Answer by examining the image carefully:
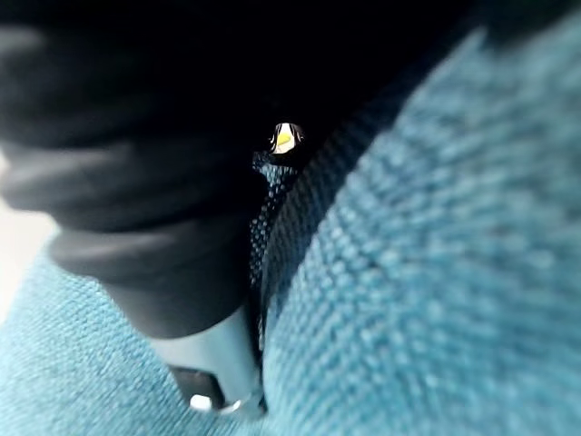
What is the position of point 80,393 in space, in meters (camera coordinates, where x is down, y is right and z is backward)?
(0.065, -0.080, -0.106)

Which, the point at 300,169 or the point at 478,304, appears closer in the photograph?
the point at 478,304

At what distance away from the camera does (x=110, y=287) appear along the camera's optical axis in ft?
0.222

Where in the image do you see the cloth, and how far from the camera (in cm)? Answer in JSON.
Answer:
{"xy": [435, 273], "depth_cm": 4.6}

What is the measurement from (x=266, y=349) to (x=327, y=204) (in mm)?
50

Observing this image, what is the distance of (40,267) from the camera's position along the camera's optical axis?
0.137 meters

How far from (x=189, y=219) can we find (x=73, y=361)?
100mm

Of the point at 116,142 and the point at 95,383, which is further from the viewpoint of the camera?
the point at 95,383

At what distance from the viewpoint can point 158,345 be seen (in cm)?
8.2

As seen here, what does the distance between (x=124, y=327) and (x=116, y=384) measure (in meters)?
0.022

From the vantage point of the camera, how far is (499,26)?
4.4cm

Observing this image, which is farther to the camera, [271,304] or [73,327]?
[73,327]

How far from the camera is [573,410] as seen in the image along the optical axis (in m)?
0.036

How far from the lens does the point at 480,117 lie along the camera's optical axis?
0.045 meters

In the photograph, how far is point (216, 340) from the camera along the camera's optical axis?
0.083 metres

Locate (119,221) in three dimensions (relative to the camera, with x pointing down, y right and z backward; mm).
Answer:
(-2, -34, -57)

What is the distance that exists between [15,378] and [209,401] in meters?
0.088

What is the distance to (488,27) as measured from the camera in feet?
0.145
